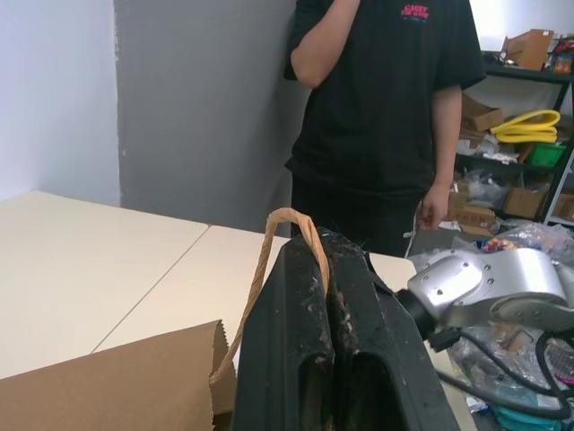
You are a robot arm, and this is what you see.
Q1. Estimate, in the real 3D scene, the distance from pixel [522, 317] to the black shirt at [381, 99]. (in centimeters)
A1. approx. 68.0 centimeters

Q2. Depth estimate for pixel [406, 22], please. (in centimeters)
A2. approx. 80.7 centimeters

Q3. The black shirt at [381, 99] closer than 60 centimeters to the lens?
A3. no

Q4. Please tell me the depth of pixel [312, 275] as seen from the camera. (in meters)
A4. approx. 0.070 meters

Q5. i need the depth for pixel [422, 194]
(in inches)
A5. approx. 37.2 inches

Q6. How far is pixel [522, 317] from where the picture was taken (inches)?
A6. approx. 11.2 inches

